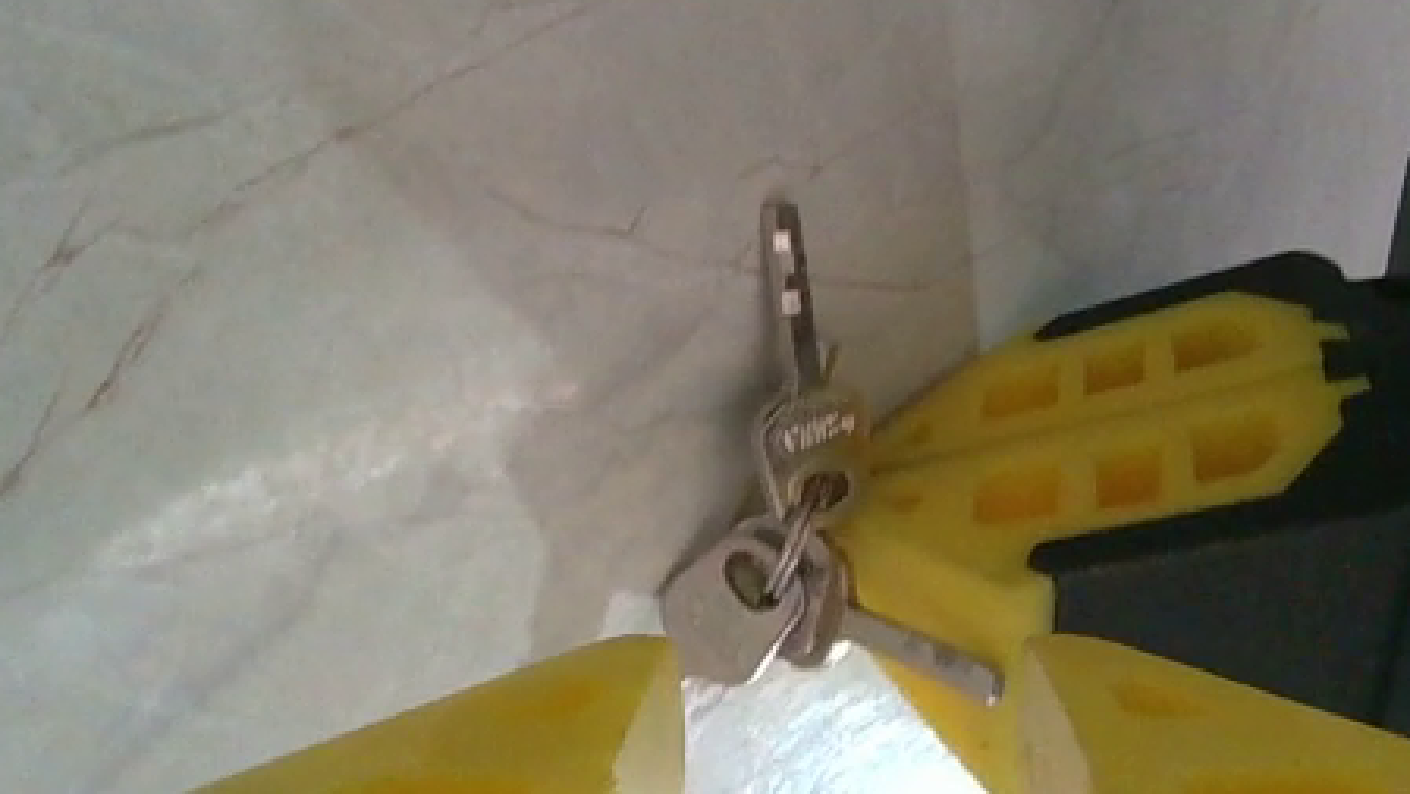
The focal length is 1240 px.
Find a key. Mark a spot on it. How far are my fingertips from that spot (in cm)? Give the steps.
Where the fingertips would meet: at (852, 699), depth ~ 9.3 cm
Key: at (723, 622), depth ~ 14.1 cm
Ahead = object depth - fingertip depth = 14.1 - 9.3 = 4.8 cm
Right of the fingertips ~ -1.4 cm
Down from the fingertips ~ 1.0 cm
Distance = sqrt(ahead**2 + right**2 + down**2) = sqrt(4.8**2 + (-1.4)**2 + 1.0**2) = 5.1 cm
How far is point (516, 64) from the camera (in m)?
0.112
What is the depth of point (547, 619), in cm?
13.2
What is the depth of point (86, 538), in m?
0.099
